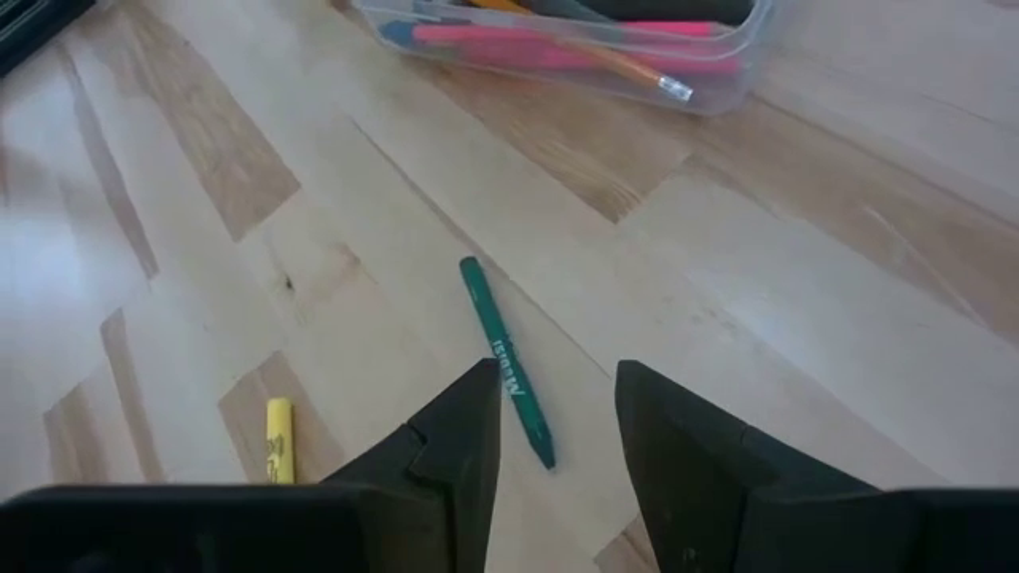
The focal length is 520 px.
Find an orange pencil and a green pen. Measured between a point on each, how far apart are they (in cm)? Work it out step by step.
Orange pencil: pixel (613, 61), depth ≈ 23.2 cm
Green pen: pixel (518, 387), depth ≈ 18.3 cm
Difference across the image ≈ 14.4 cm
Depth difference = 23.2 − 18.3 = 4.9 cm
Distance = √(difference across the image² + depth difference²) = √(14.4² + 4.9²) = 15.2 cm
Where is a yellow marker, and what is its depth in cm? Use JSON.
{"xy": [281, 408], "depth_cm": 21.1}
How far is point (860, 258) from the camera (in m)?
0.17
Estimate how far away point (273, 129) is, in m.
0.30
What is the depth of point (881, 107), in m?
0.19
